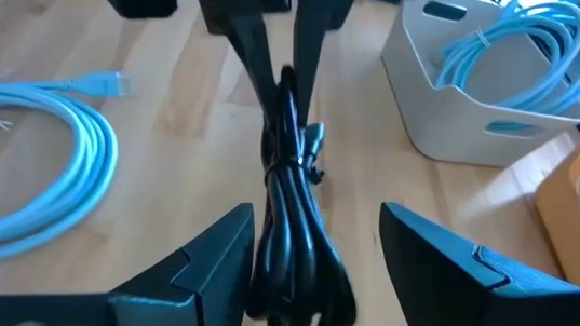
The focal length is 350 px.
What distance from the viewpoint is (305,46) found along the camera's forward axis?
0.168 metres

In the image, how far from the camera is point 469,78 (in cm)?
44.4

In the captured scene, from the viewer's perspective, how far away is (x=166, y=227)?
0.794ft

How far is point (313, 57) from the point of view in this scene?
0.169 metres

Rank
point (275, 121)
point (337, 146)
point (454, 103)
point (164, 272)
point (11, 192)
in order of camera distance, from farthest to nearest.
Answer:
1. point (337, 146)
2. point (454, 103)
3. point (11, 192)
4. point (275, 121)
5. point (164, 272)

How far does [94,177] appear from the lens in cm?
23.9

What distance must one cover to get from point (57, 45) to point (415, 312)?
1.197 feet

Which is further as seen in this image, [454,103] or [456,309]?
[454,103]

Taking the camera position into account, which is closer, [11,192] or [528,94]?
[11,192]

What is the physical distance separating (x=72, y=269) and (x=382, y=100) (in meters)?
0.319

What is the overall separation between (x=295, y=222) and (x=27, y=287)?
0.189m

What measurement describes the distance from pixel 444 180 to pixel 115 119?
0.981ft

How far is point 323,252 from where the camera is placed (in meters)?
0.095

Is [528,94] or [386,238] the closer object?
[386,238]

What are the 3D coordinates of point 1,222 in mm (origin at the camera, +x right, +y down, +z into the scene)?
(-158, 33, 192)

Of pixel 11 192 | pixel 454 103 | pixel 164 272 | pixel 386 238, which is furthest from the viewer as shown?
pixel 454 103

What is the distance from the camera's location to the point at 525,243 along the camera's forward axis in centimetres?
31.2

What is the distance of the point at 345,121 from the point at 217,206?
0.159 meters

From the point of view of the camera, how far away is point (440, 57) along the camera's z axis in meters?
0.436

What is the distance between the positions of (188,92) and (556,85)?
34.0 centimetres

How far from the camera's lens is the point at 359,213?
0.945ft

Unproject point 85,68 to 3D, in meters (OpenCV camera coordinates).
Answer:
(-0.181, -0.084, 0.311)

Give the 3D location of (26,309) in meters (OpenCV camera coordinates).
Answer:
(-0.026, 0.014, 0.034)
